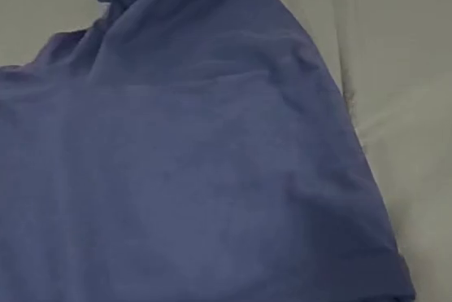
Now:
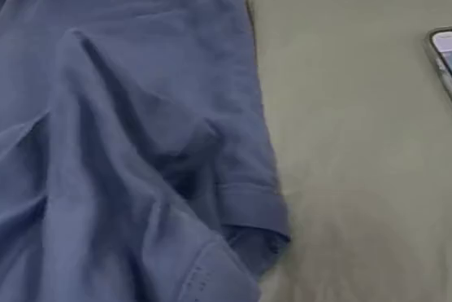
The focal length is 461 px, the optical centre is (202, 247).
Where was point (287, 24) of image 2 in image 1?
[392, 200]
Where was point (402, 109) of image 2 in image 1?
out of view
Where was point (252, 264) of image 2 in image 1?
out of view
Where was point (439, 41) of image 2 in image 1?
out of view
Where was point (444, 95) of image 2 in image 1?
out of view
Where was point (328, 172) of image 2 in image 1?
out of view
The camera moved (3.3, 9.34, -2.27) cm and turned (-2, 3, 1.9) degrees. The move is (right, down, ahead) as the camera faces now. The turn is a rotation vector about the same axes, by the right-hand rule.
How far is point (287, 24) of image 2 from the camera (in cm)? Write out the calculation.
Same point in image 1: (392, 200)
Lens distortion: too large to triangulate
Depth by eye ~ 24.0 cm
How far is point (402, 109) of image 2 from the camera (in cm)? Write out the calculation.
Same point in image 1: out of view, so can't triangulate
Depth by eye ~ 19.9 cm
